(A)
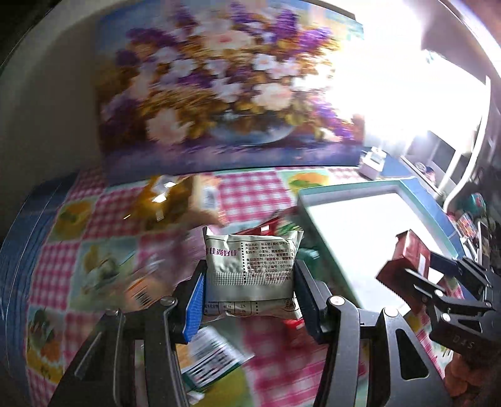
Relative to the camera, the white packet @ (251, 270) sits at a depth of 4 inches.
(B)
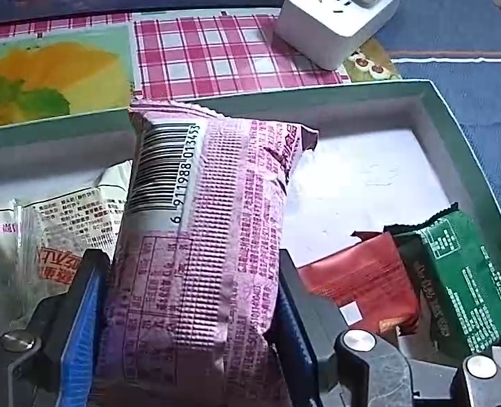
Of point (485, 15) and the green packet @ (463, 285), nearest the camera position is the green packet @ (463, 285).
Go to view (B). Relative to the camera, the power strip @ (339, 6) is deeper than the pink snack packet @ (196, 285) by 6 inches.
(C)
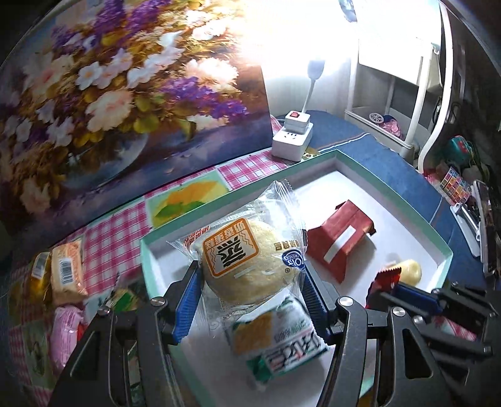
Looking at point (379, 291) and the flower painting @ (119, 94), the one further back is the flower painting @ (119, 94).
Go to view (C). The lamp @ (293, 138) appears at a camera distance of 11 inches.
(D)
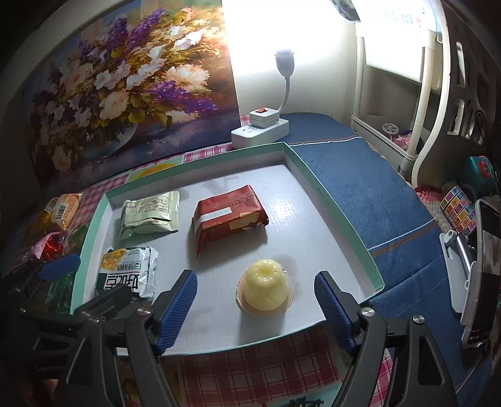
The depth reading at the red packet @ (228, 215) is 7 inches.
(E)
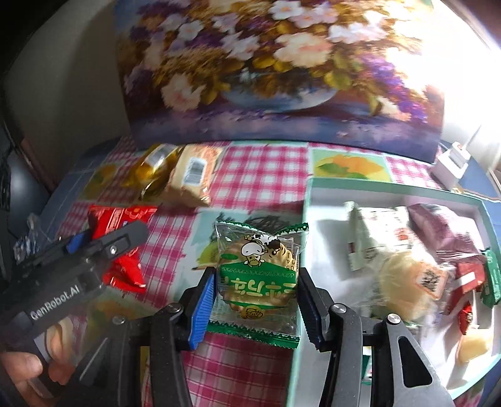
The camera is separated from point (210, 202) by 9 inches.
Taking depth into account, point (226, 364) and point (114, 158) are 20 inches apart.
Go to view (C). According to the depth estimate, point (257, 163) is 12 inches from the camera.
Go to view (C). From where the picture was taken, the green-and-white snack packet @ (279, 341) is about 5 inches away.
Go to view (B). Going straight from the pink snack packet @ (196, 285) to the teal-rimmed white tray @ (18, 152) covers 5 inches.
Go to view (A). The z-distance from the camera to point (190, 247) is 7 inches.
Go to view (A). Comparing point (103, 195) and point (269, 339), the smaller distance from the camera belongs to point (269, 339).
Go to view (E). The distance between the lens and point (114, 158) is 15 inches.
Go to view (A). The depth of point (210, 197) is 10 inches.
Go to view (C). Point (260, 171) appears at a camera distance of 11 inches.
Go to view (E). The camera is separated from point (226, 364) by 5 inches.
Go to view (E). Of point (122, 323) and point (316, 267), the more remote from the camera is point (316, 267).
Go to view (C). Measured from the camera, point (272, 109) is 17 inches away.
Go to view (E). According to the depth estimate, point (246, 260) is 5 inches from the camera.
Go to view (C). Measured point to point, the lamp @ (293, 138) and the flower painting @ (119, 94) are 11 inches apart.
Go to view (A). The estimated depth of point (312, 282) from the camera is 4 inches.
